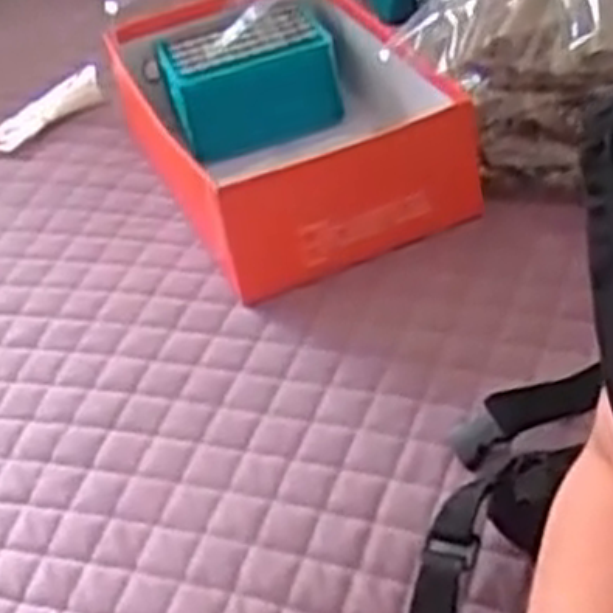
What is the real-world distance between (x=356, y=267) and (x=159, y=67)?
296mm

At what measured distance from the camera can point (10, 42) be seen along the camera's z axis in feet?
4.386

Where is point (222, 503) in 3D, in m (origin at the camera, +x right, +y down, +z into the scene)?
(-0.049, 0.116, 0.751)

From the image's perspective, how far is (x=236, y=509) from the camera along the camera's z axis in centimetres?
74.6

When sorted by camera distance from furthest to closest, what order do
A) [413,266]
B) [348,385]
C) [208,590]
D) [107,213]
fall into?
[107,213]
[413,266]
[348,385]
[208,590]

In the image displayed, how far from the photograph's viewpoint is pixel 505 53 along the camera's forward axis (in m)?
0.873

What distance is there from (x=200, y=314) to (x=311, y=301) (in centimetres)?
7.9

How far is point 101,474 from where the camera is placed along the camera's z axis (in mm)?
785

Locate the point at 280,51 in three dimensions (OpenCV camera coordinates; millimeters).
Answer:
(-23, -215, 1035)

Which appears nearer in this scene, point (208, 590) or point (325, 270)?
point (208, 590)

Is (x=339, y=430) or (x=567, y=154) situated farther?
(x=567, y=154)

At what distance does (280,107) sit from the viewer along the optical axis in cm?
106.0

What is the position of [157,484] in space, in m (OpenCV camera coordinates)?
(-0.089, 0.107, 0.767)

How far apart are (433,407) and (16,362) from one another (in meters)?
0.302

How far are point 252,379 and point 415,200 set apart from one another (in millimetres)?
180

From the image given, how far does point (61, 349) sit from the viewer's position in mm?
885

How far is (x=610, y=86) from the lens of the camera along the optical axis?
86.0 centimetres

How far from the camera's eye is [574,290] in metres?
0.832

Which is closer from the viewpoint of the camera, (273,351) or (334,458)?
(334,458)

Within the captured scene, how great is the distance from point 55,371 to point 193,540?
0.638ft

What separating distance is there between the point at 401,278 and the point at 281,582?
257 mm

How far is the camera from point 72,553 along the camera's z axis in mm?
753

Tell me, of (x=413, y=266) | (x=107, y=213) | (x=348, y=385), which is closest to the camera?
(x=348, y=385)
